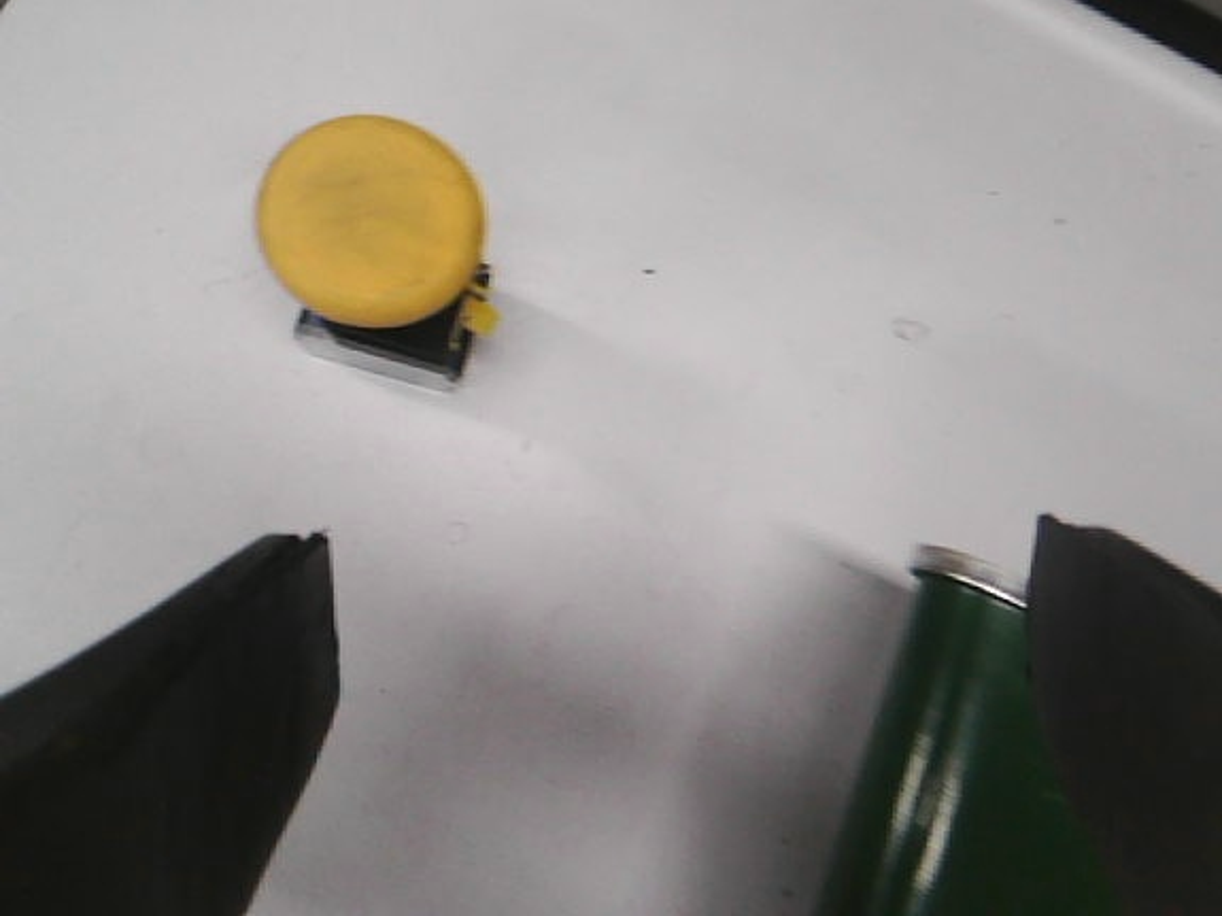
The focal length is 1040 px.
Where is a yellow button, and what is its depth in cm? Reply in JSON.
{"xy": [370, 219], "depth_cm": 18.1}
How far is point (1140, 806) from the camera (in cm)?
8.7
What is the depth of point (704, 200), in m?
0.275
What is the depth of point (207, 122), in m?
0.255
